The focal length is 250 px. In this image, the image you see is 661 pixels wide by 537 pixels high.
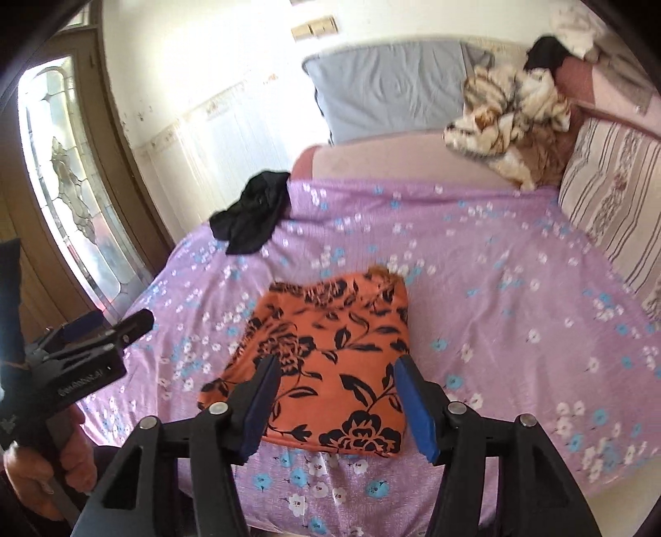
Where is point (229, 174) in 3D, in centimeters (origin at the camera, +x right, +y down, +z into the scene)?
(-48.5, -53.6, 101.1)

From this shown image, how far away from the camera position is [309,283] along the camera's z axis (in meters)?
0.51

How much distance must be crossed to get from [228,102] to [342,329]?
105.4cm

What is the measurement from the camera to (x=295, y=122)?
0.82m

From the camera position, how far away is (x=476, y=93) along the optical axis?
0.50 metres

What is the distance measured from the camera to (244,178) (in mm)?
1018

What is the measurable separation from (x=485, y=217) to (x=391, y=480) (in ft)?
1.99

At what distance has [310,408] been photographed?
0.24 metres

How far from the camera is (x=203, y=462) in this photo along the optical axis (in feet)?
0.17

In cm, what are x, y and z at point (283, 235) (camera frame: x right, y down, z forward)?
(-14.5, -15.7, 69.1)

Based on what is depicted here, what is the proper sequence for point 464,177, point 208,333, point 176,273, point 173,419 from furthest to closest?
point 176,273 > point 464,177 > point 208,333 > point 173,419

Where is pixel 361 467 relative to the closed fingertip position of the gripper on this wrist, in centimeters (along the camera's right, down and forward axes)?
(2.7, 14.6, 8.8)

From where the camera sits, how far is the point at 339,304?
0.38m

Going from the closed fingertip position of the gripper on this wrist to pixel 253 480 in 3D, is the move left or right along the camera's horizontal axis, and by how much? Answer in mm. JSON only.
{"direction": "left", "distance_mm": 96}

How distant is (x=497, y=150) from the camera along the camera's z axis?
52.9cm

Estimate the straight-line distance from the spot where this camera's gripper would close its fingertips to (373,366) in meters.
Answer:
0.15

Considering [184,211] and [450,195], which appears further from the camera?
[184,211]

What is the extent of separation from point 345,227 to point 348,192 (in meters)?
0.11

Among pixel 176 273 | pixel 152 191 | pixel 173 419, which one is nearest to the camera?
pixel 173 419

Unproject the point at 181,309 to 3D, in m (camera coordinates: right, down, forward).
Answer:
(-0.384, 0.044, 0.556)

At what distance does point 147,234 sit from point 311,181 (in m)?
0.94

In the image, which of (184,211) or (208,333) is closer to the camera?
(208,333)

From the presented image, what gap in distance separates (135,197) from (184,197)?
28.3 centimetres

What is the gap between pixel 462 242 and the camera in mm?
491

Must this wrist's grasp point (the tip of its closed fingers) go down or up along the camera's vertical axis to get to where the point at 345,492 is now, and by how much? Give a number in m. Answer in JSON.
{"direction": "down", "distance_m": 0.168}

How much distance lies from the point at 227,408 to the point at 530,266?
513 mm

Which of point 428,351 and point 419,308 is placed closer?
point 428,351
